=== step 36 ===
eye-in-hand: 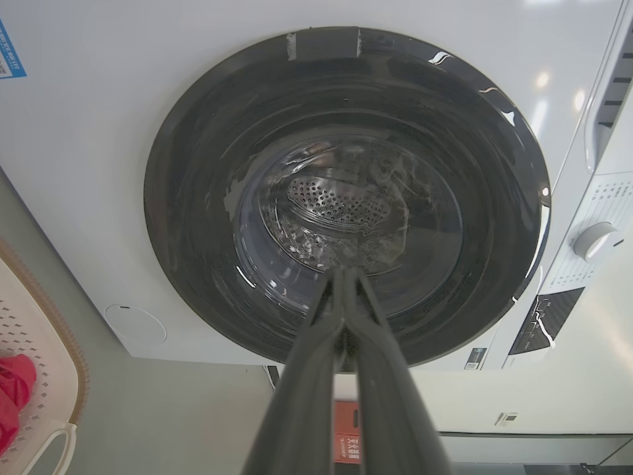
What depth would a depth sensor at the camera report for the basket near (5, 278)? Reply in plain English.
The camera is 35.8 centimetres from the basket near (5, 278).
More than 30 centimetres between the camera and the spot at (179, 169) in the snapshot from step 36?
yes
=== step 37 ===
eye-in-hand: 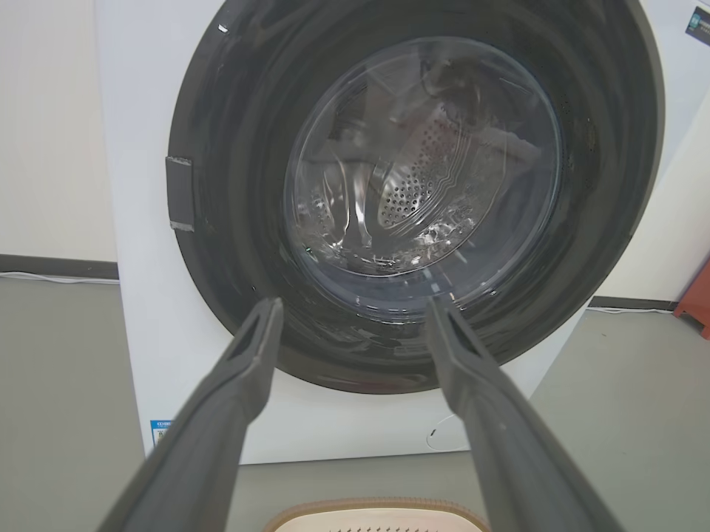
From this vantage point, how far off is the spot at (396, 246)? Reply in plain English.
Depth: 43.0 centimetres.
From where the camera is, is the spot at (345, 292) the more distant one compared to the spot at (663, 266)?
no
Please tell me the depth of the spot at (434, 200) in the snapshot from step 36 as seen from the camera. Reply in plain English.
Depth: 37.4 centimetres.
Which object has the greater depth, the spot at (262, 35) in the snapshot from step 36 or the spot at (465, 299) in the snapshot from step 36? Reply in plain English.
The more distant is the spot at (465, 299) in the snapshot from step 36.
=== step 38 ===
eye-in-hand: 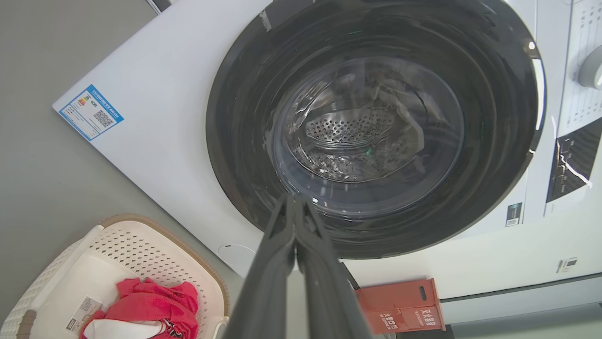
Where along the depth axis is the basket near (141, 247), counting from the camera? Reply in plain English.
Maybe 40.6 centimetres.
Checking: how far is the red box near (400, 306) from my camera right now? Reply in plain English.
Looks like 126.0 centimetres.
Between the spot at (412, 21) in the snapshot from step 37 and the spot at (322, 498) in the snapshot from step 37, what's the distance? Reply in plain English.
Around 61.9 centimetres.
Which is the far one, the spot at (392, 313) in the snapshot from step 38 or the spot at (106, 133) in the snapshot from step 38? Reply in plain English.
Looks like the spot at (392, 313) in the snapshot from step 38.
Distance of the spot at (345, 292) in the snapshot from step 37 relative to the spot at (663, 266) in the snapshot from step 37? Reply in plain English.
It's about 111.1 centimetres.
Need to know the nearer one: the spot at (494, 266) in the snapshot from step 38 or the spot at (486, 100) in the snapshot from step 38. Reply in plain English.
The spot at (486, 100) in the snapshot from step 38 is in front.
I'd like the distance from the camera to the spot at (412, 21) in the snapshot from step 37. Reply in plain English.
Roughly 27.5 centimetres from the viewpoint.
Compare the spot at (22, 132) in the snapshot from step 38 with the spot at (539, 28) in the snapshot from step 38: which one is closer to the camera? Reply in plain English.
The spot at (539, 28) in the snapshot from step 38 is nearer the lens.
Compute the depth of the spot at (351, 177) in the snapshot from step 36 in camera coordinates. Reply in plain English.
Estimated at 39.1 centimetres.
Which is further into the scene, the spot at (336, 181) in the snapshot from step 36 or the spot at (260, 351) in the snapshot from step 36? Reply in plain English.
It would be the spot at (260, 351) in the snapshot from step 36.
